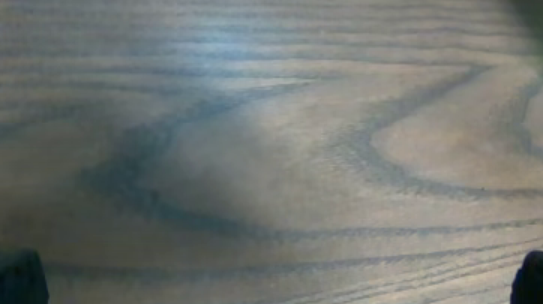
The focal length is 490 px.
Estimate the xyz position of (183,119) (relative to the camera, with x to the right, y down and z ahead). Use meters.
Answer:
(-0.039, -0.015, 0.216)

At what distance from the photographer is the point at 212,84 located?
0.737 ft

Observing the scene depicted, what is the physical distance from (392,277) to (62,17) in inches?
7.38

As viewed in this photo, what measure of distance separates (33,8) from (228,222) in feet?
0.42

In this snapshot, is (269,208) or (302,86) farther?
(302,86)

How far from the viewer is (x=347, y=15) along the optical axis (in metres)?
0.26

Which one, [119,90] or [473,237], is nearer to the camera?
[119,90]

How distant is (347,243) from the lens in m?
0.22

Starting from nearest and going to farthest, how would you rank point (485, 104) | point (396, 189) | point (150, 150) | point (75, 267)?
point (75, 267)
point (150, 150)
point (396, 189)
point (485, 104)

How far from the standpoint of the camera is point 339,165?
0.757ft

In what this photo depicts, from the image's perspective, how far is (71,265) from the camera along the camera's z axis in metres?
0.19

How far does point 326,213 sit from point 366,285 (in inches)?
1.38

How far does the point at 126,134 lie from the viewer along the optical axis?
8.13 inches

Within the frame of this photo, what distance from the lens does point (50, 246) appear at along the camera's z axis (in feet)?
0.61

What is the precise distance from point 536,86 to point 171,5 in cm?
21.4

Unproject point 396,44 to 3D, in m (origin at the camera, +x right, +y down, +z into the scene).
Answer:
(0.069, -0.059, 0.263)

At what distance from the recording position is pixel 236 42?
0.769 ft

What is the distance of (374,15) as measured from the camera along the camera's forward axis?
265 mm

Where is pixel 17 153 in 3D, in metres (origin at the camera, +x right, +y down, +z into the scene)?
(-0.100, 0.000, 0.192)

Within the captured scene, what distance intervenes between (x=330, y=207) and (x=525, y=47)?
171mm

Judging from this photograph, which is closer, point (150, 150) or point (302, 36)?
point (150, 150)

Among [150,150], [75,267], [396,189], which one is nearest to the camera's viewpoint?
[75,267]

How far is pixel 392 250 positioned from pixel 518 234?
0.238 ft
